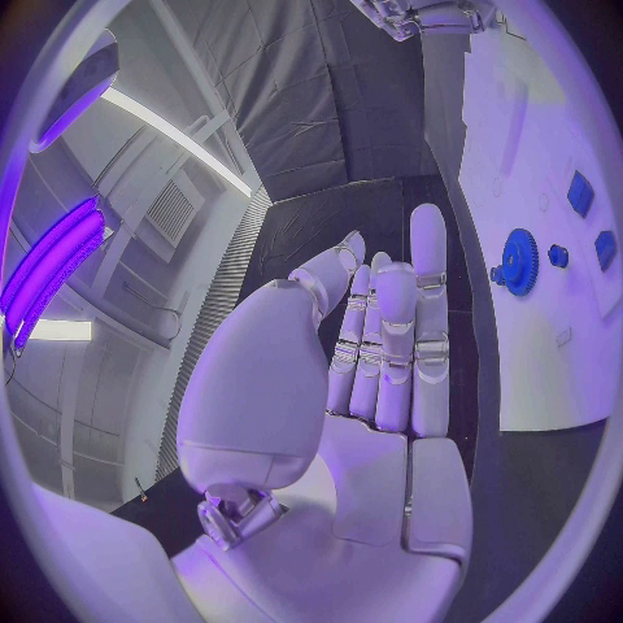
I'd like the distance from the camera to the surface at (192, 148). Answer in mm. 1053
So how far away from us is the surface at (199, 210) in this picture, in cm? 181.8
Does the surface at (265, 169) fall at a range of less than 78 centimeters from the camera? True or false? False
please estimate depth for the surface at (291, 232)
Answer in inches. 47.9
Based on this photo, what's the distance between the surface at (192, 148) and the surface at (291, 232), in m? 1.129
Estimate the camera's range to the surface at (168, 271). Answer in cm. 152.2
